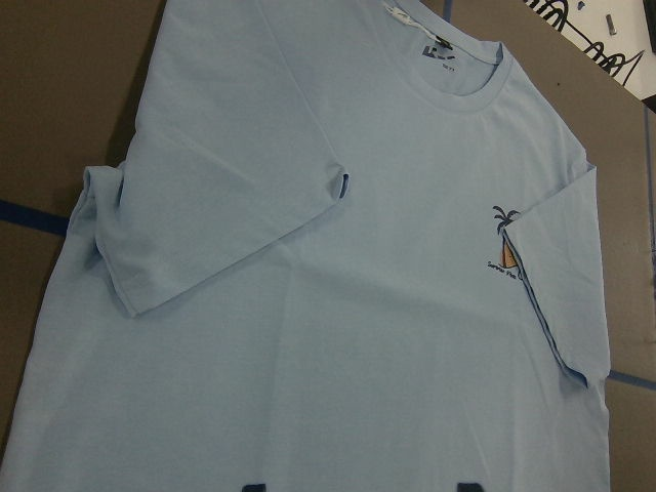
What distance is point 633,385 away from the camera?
536mm

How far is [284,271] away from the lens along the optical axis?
318mm

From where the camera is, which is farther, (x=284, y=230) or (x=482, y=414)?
(x=482, y=414)

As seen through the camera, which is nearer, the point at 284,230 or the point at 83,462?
the point at 83,462

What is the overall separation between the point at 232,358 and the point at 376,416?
0.384 feet

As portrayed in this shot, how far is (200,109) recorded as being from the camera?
306 millimetres

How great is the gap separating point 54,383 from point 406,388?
231mm

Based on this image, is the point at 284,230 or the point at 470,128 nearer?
the point at 284,230

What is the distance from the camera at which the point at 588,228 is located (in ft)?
1.772

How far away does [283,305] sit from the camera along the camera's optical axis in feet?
1.026

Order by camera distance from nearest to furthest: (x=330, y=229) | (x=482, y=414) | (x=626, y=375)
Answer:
1. (x=330, y=229)
2. (x=482, y=414)
3. (x=626, y=375)

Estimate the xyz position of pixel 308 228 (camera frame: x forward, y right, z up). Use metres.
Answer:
(0.334, -0.014, 0.015)

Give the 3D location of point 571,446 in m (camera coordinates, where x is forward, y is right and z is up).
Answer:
(0.453, 0.231, -0.188)

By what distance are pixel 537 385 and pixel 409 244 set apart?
0.191m

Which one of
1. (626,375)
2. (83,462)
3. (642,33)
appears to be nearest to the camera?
(83,462)

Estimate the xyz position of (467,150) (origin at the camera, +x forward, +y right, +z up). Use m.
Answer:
(0.447, 0.131, 0.092)

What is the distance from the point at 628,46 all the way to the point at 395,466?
3.263ft

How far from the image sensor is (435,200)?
1.346 feet

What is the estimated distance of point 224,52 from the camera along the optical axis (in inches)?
12.71

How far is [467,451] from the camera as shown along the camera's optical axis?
379mm

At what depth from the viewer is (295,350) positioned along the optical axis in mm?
312

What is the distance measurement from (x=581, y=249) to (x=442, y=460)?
298 mm

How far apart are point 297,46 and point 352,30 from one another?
6.2 centimetres
